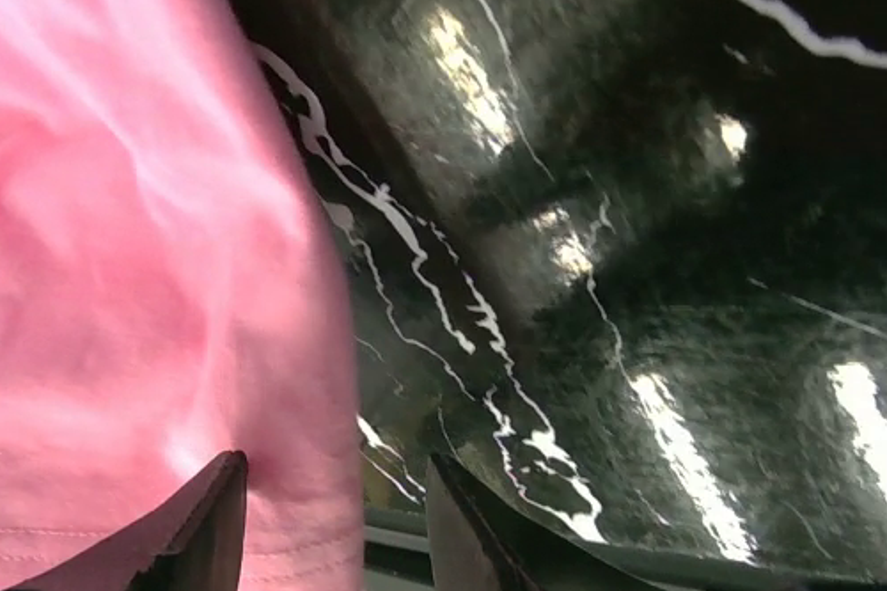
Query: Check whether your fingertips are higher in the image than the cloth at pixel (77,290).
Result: no
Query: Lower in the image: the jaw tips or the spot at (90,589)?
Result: the spot at (90,589)
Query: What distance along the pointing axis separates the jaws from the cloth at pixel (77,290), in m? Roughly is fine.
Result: 0.04
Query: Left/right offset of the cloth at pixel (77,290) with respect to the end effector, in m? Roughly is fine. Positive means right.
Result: -0.06
